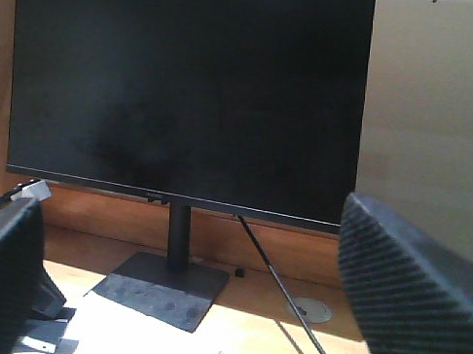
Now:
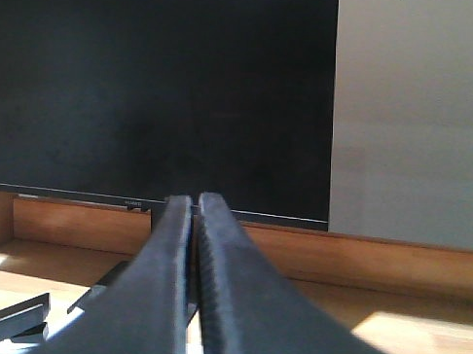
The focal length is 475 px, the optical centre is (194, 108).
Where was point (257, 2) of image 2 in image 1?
[290, 1]
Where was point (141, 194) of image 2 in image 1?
[162, 187]
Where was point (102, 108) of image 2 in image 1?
[128, 99]
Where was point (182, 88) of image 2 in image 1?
[208, 84]
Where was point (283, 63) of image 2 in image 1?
[313, 64]
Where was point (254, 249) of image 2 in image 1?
on the gripper
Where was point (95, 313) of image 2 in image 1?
on the gripper
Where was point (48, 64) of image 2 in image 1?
[77, 53]
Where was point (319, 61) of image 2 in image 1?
[350, 64]
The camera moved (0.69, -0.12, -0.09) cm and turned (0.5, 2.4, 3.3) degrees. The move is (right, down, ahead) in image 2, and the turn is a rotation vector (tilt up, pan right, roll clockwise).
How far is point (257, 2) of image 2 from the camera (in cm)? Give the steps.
Same point in image 1: (290, 1)
Lens distortion: small
With the camera's turn undone = (290, 1) rotated by (-0.5, -2.4, -3.3) degrees = (263, 1)
Shift in x = 263 − 257 = 6 px, too small to triangulate
Depth by eye ≈ 63.5 cm
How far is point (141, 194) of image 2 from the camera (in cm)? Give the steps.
Same point in image 1: (162, 187)
Lens distortion: small
With the camera's turn undone = (162, 187) rotated by (-0.5, -2.4, -3.3) degrees = (147, 194)
Shift in x = 147 − 141 = 6 px, too small to triangulate
Depth by eye ≈ 69.6 cm
